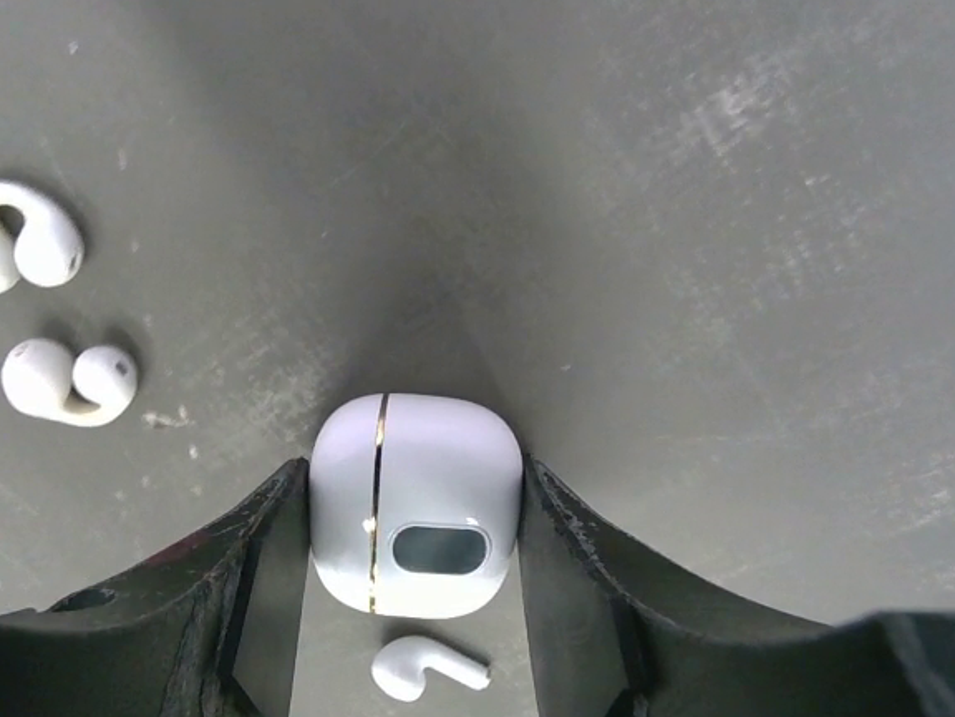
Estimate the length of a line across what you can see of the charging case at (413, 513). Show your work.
True size ≈ 5.0 cm
Opposite edges: (409, 618), (419, 396)
Size in pixels = √((419 - 409)² + (618 - 396)²) = 222 px
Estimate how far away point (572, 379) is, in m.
0.139
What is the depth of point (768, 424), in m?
0.137
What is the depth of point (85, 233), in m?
0.139
